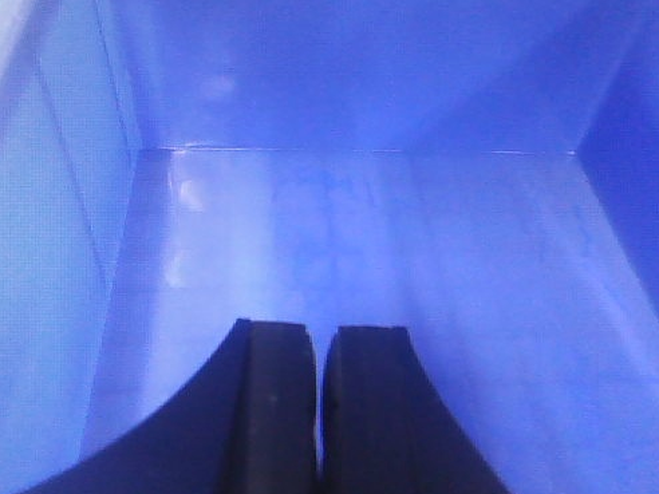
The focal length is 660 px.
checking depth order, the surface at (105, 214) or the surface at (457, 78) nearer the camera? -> the surface at (105, 214)
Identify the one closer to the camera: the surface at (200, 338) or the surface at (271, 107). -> the surface at (200, 338)
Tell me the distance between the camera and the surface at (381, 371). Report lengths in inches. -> 3.9 inches
